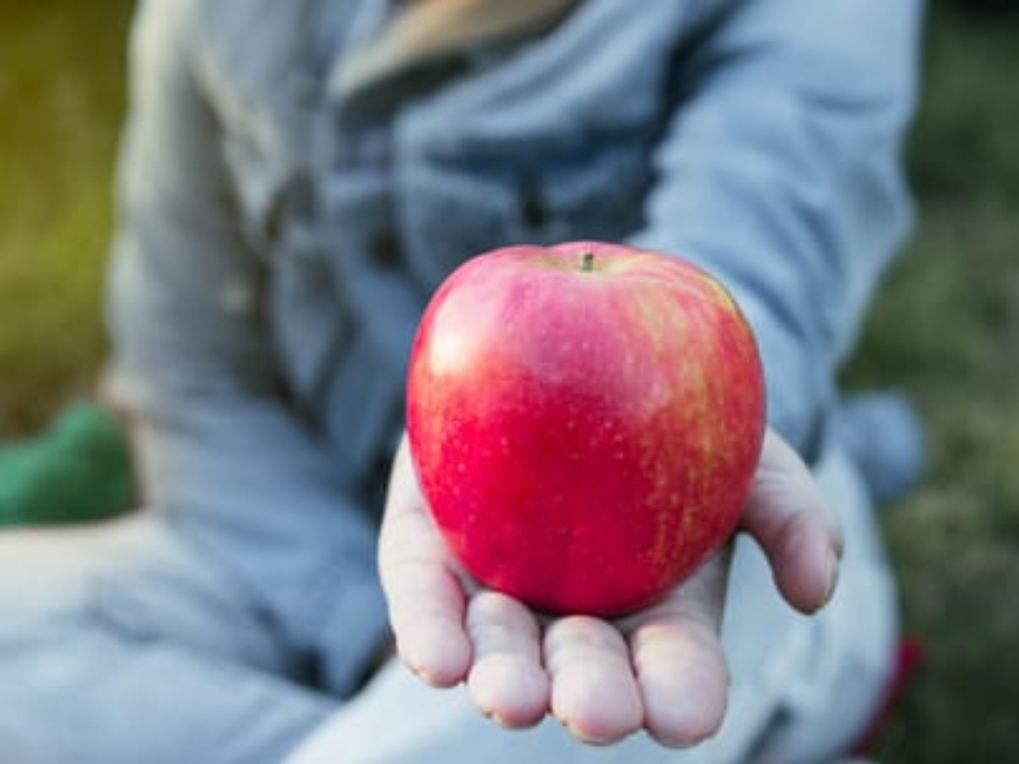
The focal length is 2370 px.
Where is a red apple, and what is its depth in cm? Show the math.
Pixel: (583, 422)
Edge pixels: (558, 245), (611, 613)
Size in pixels = sqrt((611 - 558)^2 + (613 - 245)^2) = 372 px
True size ≈ 7.7 cm
Distance from the camera = focal length * true size / size in pixels = 2370 * 7.7 / 372 = 49.1 cm
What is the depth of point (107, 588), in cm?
70.0
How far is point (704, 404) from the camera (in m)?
0.49
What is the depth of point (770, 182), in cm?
60.0
